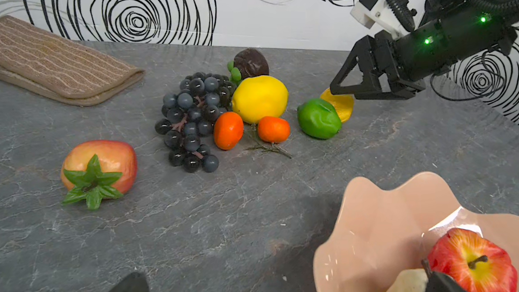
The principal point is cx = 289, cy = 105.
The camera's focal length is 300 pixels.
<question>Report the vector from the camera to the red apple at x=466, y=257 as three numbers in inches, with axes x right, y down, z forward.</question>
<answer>(5.7, 4.3, 9.5)</answer>
